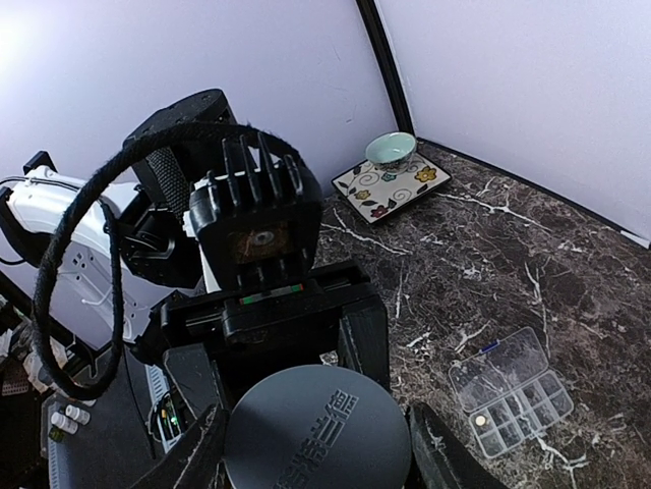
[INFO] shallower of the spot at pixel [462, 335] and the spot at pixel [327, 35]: the spot at pixel [462, 335]
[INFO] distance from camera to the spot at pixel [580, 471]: 26.6 cm
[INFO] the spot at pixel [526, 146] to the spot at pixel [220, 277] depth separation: 46.7 cm
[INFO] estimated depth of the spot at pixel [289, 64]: 68.2 cm
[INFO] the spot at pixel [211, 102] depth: 16.8 cm
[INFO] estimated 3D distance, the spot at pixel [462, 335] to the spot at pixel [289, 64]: 62.4 cm
